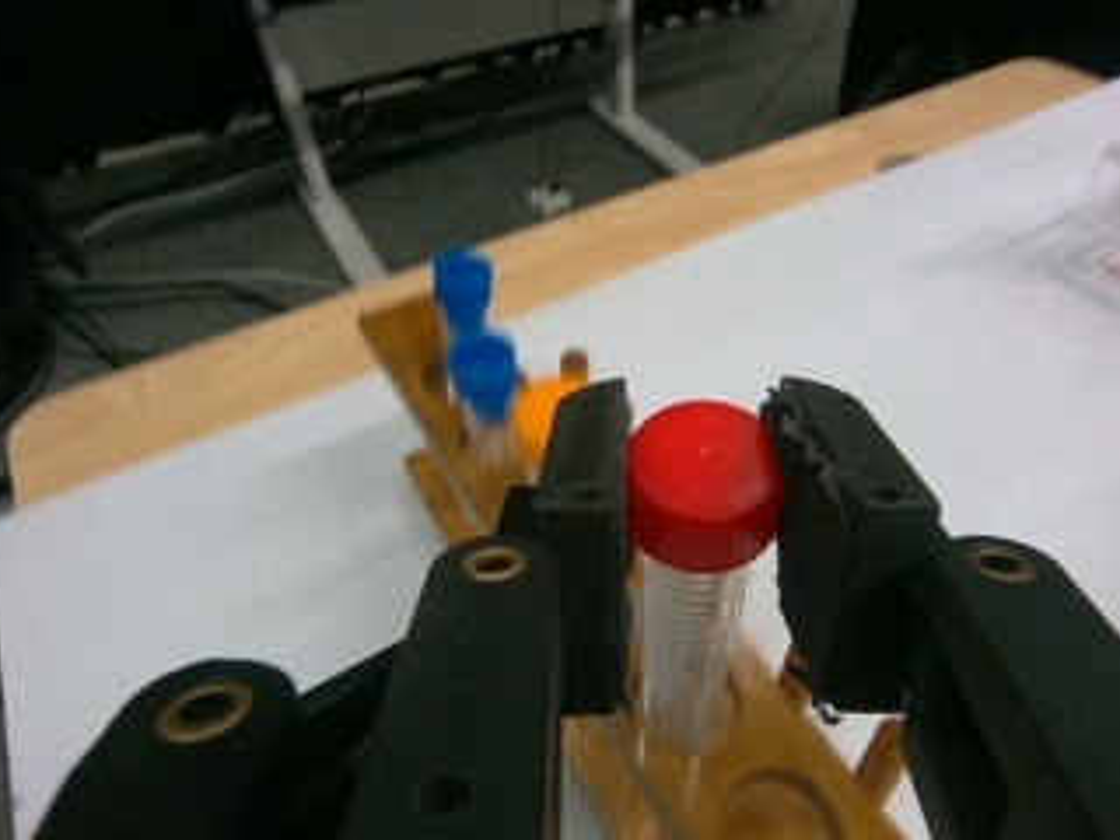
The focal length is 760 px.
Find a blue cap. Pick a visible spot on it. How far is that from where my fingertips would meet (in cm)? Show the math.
Where the fingertips would meet: pixel (694, 471), depth ≈ 11.4 cm
Blue cap: pixel (484, 351), depth ≈ 18.4 cm
Forward = object depth - fingertip depth = 18.4 - 11.4 = 7.0 cm
Right of the fingertips ≈ -4.5 cm
Down from the fingertips ≈ -2.4 cm
Total distance = √(forward² + right² + down²) = √(7.0² + (-4.5)² + (-2.4)²) = 8.7 cm
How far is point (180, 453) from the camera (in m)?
0.327
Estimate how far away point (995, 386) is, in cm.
35.0
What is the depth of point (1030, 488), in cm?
30.8
